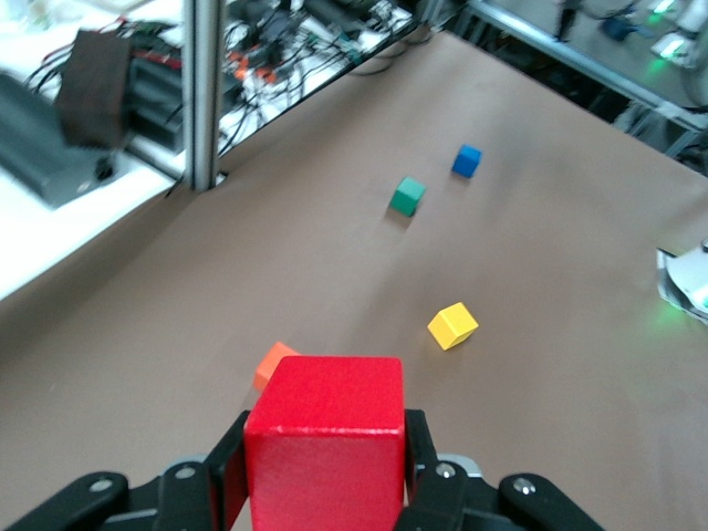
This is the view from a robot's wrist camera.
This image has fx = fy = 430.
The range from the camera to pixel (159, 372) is 536 mm.
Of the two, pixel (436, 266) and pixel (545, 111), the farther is pixel (545, 111).
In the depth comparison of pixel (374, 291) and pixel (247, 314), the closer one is pixel (247, 314).
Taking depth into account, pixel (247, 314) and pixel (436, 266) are 361 mm apart.
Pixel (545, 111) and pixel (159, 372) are 1368 mm apart.
